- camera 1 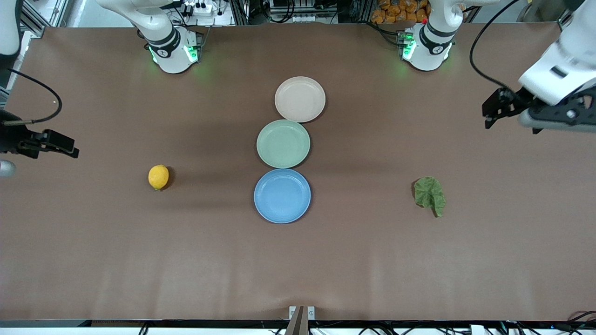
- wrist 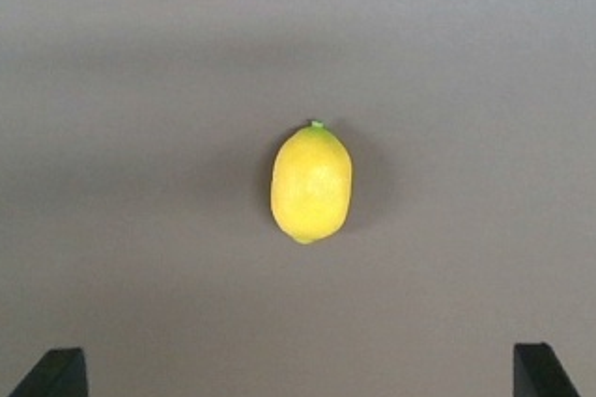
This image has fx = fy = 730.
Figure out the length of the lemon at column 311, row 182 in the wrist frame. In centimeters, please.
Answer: 9.2
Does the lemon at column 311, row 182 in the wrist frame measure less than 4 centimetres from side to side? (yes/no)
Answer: no
